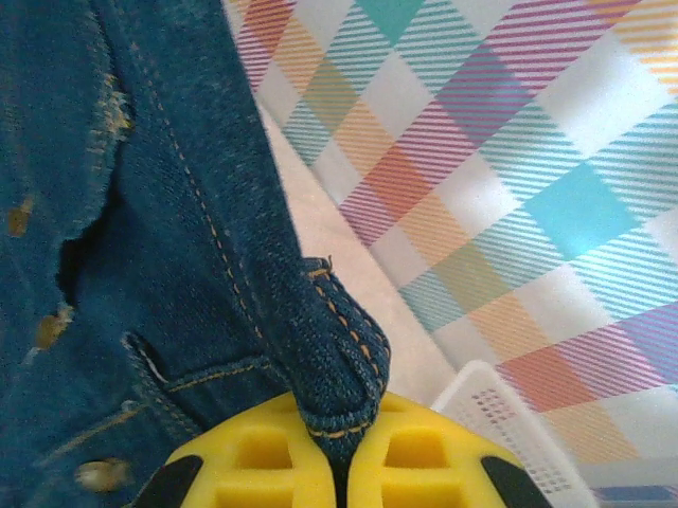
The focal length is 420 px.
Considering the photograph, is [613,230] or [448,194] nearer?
[613,230]

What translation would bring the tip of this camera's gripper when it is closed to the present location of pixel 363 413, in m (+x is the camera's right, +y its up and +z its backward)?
(0.004, 0.008, 0.023)

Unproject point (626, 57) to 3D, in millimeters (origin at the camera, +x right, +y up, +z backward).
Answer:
(276, 187, -388)

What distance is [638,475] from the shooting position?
21.29 inches

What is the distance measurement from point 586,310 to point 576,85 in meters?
0.262

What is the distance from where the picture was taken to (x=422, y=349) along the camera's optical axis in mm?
657

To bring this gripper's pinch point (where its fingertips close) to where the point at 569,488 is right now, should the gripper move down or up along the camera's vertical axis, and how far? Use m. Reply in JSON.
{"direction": "down", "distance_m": 0.270}

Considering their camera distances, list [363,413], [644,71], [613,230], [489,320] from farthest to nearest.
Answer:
1. [489,320]
2. [613,230]
3. [644,71]
4. [363,413]

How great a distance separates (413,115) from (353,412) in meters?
0.548

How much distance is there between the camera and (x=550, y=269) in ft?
1.691

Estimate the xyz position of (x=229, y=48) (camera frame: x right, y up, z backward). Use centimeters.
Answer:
(-1.8, 3.5, -7.0)

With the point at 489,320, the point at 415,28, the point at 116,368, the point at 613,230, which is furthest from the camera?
the point at 489,320

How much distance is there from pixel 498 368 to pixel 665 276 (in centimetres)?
26.2

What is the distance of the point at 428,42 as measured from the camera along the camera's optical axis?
20.13 inches

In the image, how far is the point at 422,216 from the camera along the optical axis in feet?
2.014

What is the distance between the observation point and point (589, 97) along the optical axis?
0.420 metres

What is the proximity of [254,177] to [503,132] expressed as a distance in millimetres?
490

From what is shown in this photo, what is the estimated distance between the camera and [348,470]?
6.7 centimetres

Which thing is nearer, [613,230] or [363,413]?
[363,413]

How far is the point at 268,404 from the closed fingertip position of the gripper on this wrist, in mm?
19

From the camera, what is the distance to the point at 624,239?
1.469 feet

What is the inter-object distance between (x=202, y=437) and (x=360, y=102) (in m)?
0.604

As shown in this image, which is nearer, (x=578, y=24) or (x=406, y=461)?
(x=406, y=461)

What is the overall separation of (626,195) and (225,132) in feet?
1.592

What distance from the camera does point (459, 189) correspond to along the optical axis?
55.8 centimetres

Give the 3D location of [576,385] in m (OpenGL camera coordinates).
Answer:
(0.324, -0.174, -0.550)

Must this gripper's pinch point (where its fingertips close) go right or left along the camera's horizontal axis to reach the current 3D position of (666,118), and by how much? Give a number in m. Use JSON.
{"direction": "right", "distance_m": 0.309}
